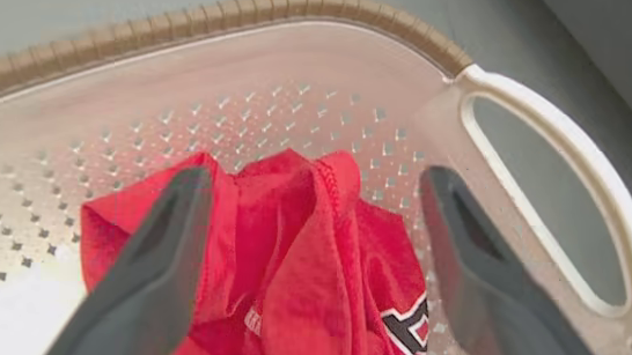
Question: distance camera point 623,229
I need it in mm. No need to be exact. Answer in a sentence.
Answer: The depth is 177 mm.

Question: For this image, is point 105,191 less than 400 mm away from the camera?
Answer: yep

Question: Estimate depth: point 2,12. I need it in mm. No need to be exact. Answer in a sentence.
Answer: The depth is 357 mm.

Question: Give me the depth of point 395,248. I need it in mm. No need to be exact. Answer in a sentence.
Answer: It's 268 mm away.

